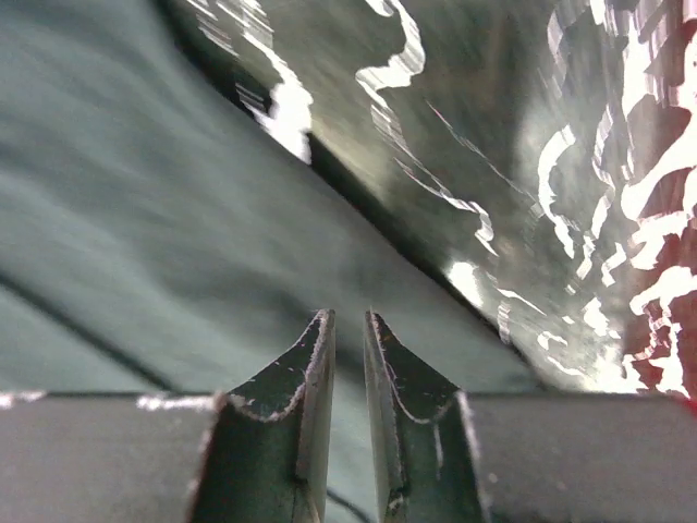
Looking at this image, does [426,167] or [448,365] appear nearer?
[426,167]

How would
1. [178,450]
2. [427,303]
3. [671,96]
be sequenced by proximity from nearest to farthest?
1. [178,450]
2. [671,96]
3. [427,303]

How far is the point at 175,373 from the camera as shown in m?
0.205

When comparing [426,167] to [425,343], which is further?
[425,343]

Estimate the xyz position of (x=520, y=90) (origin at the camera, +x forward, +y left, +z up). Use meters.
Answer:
(0.123, -0.049, 0.051)

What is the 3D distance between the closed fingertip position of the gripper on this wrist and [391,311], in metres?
0.023

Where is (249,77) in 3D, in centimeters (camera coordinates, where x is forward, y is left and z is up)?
(13.5, 3.3, 6.0)

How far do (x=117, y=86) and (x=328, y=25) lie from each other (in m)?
0.078

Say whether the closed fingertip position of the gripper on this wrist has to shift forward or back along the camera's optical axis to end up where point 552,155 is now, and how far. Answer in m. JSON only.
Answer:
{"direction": "back", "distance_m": 0.020}

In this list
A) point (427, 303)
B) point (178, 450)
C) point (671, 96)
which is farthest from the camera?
point (427, 303)

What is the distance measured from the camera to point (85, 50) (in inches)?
5.54

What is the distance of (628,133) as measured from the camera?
0.123 m

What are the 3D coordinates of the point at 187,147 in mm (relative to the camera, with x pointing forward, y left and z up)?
(152, 59, 42)

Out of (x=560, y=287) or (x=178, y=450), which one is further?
(x=560, y=287)

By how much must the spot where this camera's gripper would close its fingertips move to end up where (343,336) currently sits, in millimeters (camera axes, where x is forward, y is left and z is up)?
(27, 2, -9)

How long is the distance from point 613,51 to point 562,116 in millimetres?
20

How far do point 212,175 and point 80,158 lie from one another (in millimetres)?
55

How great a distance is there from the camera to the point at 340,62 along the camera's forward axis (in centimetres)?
12.8

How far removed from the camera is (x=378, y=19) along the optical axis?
121 mm

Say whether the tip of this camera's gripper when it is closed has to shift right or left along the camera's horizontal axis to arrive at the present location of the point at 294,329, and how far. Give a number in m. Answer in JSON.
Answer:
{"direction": "left", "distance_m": 0.023}

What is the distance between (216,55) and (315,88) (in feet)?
0.109

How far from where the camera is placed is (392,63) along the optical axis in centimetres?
12.6

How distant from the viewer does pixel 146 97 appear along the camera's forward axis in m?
0.146

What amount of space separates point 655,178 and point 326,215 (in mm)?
104

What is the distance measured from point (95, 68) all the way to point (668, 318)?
0.709 ft

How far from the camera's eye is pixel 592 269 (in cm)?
14.4

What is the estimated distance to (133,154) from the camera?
157 millimetres
